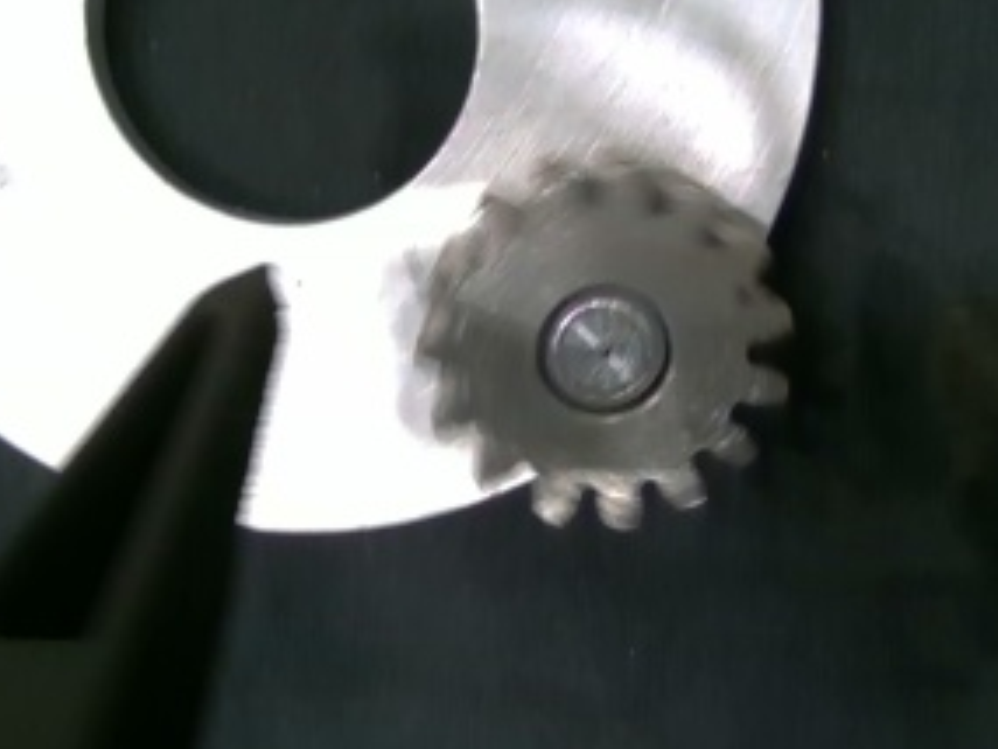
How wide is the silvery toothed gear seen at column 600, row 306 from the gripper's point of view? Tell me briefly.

Something like 3.7 cm.

